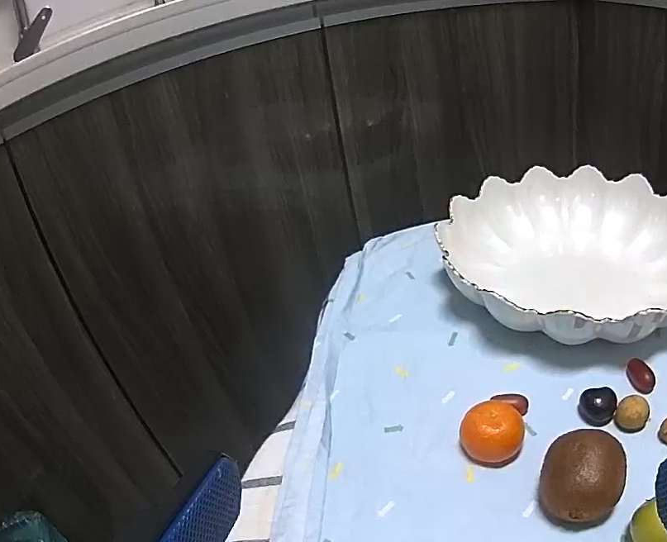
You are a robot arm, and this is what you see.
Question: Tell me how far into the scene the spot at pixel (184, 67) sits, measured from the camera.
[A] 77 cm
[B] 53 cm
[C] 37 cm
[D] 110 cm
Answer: B

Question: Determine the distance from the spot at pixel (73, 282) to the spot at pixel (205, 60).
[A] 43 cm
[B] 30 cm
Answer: B

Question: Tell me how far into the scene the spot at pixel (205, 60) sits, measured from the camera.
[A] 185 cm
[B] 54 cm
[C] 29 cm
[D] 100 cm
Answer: B

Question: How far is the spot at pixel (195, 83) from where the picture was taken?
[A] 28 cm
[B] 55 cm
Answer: B

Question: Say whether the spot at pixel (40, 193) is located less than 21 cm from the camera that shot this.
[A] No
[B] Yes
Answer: A

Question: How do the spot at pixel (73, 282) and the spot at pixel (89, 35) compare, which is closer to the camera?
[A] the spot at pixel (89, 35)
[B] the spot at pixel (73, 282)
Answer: A

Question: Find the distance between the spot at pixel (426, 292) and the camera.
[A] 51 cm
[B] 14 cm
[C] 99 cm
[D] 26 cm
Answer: A

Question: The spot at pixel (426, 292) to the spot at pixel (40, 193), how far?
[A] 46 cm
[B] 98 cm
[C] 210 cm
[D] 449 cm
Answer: A

